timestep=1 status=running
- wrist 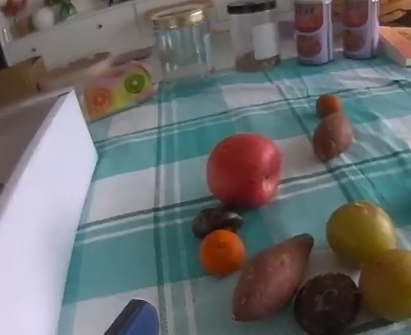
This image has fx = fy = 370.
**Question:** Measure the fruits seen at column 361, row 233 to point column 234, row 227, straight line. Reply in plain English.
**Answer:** Roughly 0.104 meters in a straight line.

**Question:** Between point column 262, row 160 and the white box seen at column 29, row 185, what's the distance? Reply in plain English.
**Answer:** Straight line: 0.199 meters.

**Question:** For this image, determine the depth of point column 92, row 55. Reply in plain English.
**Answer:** Somewhere near 2.778 meters.

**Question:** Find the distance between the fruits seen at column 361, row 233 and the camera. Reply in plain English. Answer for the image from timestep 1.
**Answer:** The fruits seen at column 361, row 233 sits about 0.239 meters away.

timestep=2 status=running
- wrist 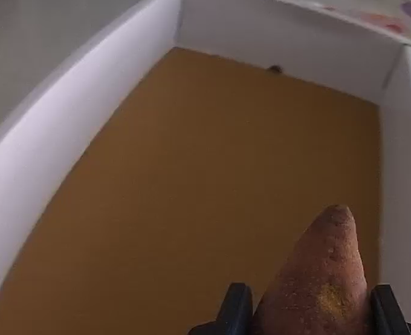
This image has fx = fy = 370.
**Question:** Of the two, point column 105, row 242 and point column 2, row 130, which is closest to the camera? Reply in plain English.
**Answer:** Point column 2, row 130, by the look of it.

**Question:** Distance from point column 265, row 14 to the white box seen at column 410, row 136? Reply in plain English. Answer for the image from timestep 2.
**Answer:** I'd say 0.229 meters.

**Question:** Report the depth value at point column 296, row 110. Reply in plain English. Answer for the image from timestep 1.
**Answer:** It's about 0.476 meters away.

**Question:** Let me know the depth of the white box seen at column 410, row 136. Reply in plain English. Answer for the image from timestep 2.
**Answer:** About 0.302 meters from the camera.

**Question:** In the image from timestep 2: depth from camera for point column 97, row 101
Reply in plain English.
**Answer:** Close to 0.340 meters.

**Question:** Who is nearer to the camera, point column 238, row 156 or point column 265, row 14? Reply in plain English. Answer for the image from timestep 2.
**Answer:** Should be point column 238, row 156.

